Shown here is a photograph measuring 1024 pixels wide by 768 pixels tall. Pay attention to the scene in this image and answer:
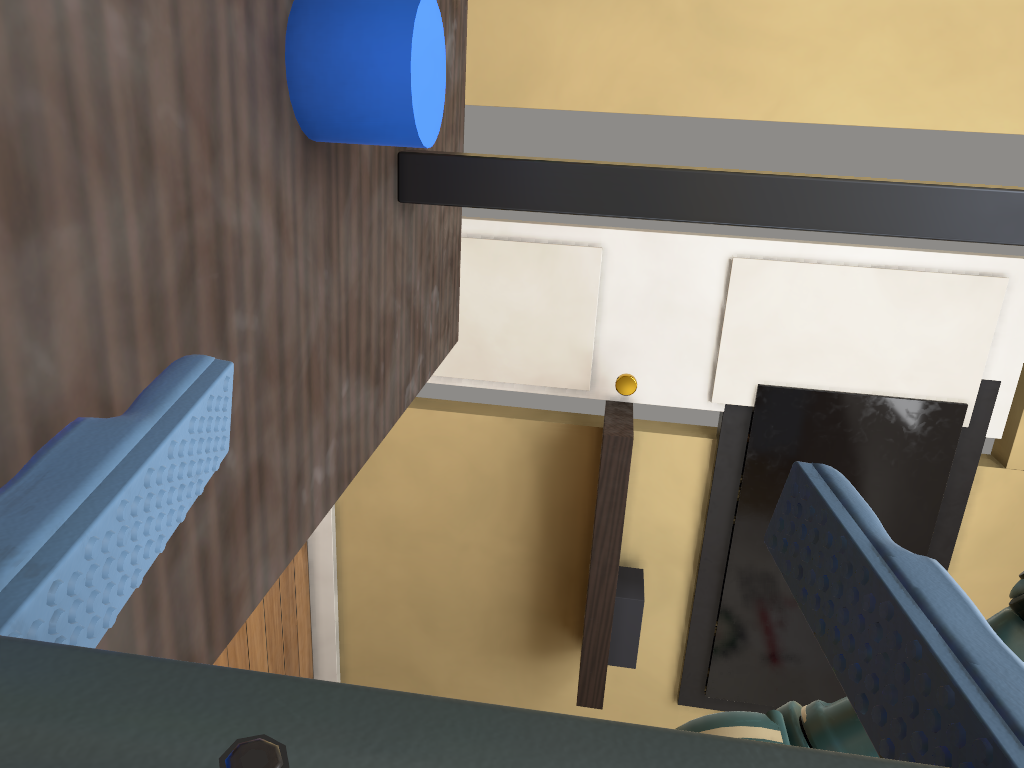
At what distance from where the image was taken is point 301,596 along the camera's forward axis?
2.560 metres

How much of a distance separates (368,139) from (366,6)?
50 millimetres

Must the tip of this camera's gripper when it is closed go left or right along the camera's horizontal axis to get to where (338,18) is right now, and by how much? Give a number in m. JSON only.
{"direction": "left", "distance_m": 0.067}

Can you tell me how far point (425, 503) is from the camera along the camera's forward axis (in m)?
2.483

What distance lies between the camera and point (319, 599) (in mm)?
2635

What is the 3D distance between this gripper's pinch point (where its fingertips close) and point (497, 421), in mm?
2201

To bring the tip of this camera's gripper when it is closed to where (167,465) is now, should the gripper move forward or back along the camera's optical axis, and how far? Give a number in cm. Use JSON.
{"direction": "back", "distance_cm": 3.6}

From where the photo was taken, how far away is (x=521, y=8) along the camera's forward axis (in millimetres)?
1958

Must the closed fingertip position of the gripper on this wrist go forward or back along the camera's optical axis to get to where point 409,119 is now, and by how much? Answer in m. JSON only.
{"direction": "forward", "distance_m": 0.149}

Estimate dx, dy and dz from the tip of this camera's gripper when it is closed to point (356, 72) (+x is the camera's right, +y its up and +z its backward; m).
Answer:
(-0.060, 0.134, -0.140)

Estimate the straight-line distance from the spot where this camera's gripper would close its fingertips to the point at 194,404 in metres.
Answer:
0.060

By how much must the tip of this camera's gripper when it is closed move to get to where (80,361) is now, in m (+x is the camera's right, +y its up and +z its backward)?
(-0.111, 0.020, -0.043)

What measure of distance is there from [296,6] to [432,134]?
0.072 m

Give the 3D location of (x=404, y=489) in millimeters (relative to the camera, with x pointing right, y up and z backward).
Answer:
(-351, -344, -2477)

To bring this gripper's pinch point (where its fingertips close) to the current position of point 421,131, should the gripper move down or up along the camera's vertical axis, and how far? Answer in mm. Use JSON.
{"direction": "up", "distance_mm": 118}

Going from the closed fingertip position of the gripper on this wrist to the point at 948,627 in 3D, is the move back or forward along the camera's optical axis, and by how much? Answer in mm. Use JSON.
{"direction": "back", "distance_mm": 43}

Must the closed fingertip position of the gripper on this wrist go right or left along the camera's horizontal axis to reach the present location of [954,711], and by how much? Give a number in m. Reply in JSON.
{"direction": "right", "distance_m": 0.057}

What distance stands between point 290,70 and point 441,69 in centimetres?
7.0

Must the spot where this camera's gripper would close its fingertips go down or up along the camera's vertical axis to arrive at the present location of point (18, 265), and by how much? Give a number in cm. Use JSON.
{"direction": "up", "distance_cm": 4.1}

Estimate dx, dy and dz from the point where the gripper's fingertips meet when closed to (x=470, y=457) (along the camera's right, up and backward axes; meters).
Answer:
(-0.132, -0.219, -2.252)
